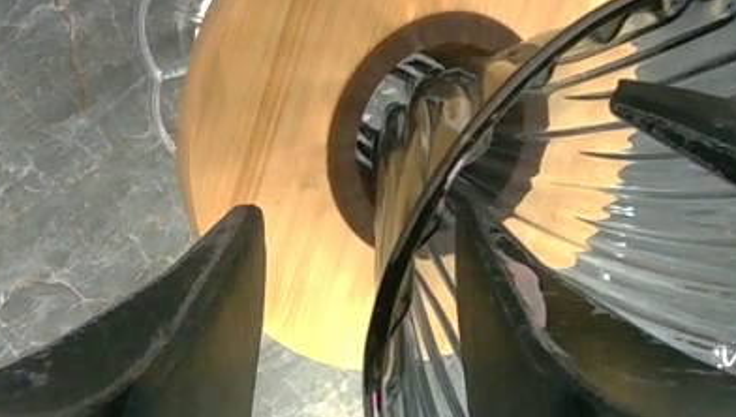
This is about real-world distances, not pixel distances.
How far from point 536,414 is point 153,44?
0.20m

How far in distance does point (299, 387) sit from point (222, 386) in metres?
0.22

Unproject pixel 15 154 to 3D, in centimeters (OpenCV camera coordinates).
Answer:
(-10.4, -1.6, 23.8)

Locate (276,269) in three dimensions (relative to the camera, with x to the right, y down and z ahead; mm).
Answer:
(-20, 13, 180)

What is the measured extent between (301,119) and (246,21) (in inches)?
0.96

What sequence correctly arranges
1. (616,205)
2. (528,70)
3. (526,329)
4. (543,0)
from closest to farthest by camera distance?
(526,329)
(528,70)
(543,0)
(616,205)

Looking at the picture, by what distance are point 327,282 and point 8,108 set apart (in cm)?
11.5

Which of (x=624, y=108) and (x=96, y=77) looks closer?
(x=624, y=108)

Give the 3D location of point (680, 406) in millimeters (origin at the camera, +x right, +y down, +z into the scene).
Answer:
(23, 15, 63)

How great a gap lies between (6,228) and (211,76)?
0.394 feet

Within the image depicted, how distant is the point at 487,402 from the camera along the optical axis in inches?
4.32

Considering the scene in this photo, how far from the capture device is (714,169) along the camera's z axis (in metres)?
0.13

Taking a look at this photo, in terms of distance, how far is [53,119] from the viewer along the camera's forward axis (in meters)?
0.24

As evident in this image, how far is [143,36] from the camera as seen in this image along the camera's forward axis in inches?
9.54

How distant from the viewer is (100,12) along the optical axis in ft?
0.77

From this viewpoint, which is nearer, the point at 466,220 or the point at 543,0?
the point at 466,220

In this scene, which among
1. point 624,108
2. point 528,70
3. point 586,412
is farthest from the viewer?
point 624,108

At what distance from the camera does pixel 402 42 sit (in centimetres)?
17.5

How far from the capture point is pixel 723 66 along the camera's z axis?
15.8cm

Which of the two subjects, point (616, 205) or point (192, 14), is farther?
point (192, 14)

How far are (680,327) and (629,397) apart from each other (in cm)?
13.1

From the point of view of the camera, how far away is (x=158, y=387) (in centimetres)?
7.5

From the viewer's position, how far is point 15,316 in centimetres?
25.6
